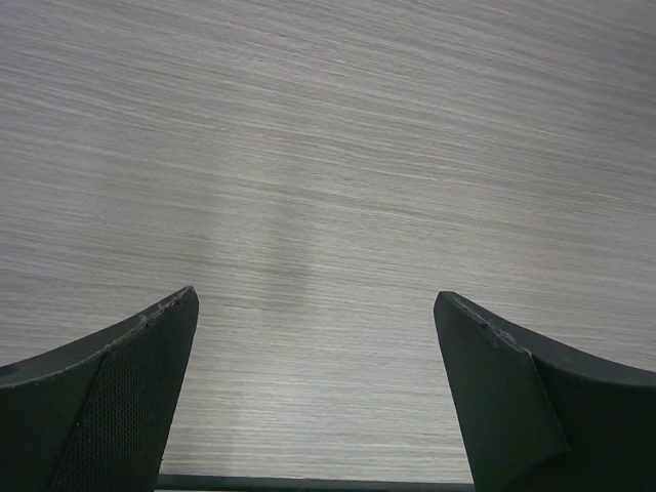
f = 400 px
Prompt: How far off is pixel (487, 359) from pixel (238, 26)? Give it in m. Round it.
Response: about 0.33 metres

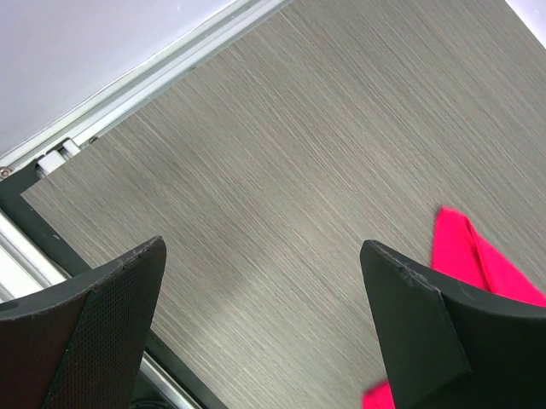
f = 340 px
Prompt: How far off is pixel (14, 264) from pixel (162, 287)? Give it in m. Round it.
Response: about 0.13 metres

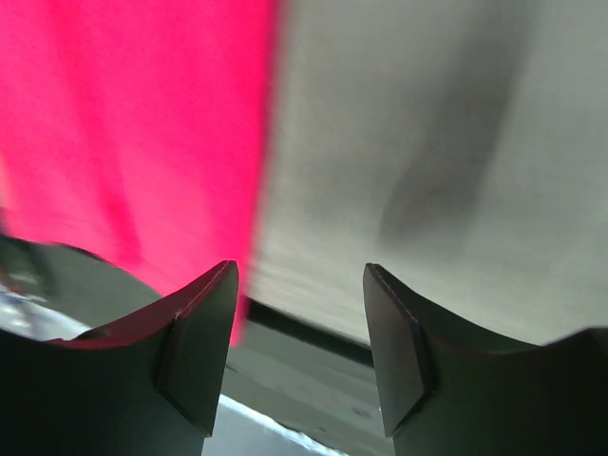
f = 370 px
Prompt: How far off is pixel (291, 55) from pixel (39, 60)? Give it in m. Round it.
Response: about 0.13 metres

